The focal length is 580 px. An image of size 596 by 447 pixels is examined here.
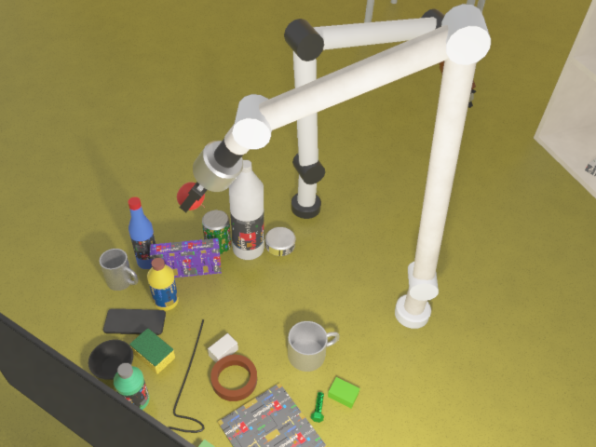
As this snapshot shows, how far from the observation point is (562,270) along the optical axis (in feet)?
5.282

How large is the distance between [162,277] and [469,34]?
0.873 meters

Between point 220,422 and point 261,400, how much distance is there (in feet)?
0.336

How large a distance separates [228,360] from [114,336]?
0.983ft

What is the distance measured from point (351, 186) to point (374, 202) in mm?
95

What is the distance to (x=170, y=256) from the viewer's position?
147.0 cm

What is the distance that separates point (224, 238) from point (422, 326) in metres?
0.563

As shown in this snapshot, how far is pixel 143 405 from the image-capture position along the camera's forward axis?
50.07 inches

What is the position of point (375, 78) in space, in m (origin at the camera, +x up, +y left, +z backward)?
(0.235, -0.126, -0.941)

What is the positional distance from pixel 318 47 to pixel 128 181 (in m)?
0.801

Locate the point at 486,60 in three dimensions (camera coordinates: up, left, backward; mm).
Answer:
(654, -757, -2348)

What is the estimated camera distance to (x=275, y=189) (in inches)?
70.31

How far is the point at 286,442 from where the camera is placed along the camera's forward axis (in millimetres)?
1233

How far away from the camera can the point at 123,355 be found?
4.461 ft

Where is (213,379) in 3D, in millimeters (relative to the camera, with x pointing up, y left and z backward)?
(-357, 193, -1311)

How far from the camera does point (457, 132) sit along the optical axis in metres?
1.037

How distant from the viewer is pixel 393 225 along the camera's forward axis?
1.700m

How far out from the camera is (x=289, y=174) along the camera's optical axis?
6.023 ft
